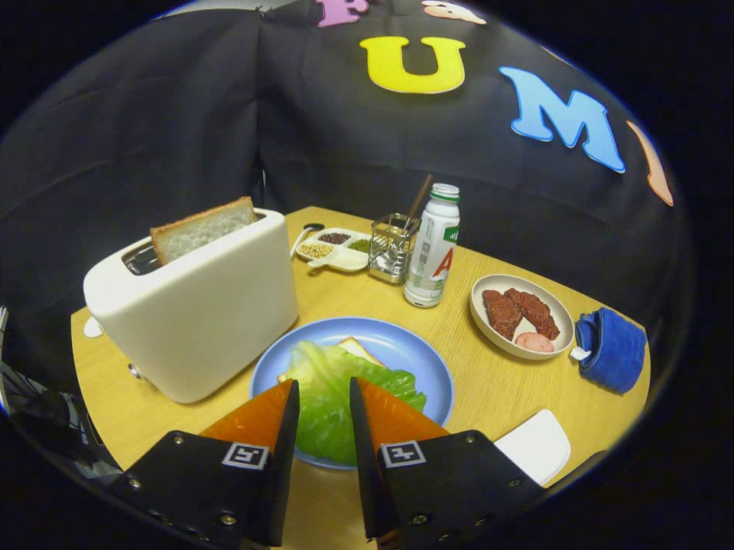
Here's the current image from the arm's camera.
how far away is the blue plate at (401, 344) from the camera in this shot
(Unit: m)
0.274
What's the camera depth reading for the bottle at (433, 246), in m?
0.315
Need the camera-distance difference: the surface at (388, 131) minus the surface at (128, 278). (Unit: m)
0.432
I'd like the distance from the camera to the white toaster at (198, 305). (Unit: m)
0.156
